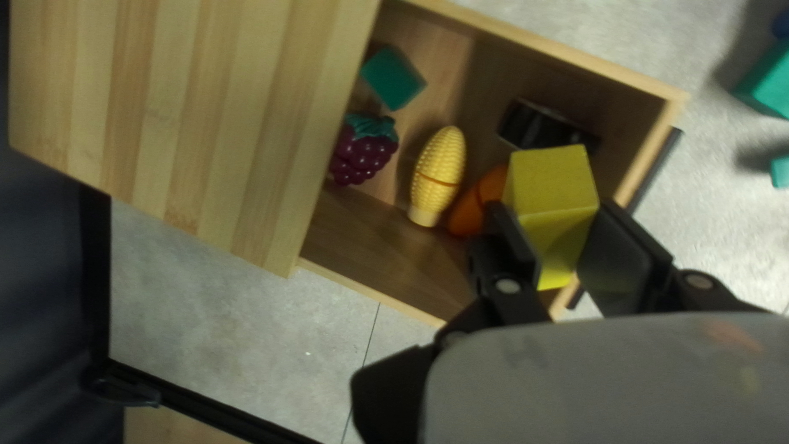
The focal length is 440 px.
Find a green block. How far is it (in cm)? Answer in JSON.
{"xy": [392, 77], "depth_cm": 29.8}
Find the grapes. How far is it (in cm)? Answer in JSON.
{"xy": [363, 153], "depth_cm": 32.6}
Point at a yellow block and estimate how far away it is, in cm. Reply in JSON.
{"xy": [552, 193], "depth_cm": 14.8}
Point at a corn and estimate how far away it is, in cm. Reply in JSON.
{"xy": [438, 171], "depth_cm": 32.0}
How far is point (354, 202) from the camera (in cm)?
34.4
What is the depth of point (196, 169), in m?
0.234
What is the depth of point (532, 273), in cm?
12.2
